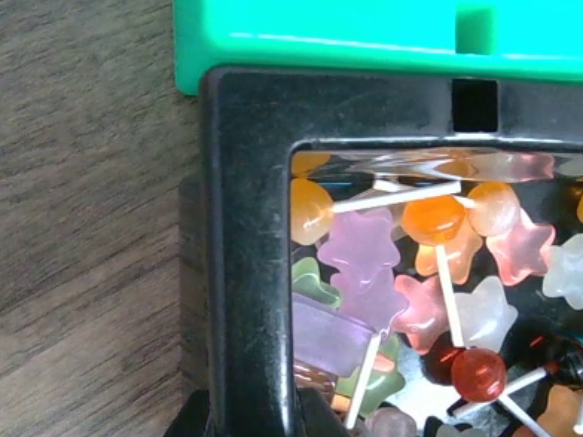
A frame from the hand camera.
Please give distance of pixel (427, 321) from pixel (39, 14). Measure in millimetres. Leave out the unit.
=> 124
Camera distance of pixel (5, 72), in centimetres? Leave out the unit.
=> 12.6
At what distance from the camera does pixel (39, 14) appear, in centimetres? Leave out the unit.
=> 12.9
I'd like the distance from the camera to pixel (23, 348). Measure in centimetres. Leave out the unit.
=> 12.9
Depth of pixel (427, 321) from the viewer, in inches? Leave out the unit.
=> 6.3
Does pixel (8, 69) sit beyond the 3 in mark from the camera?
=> Yep.
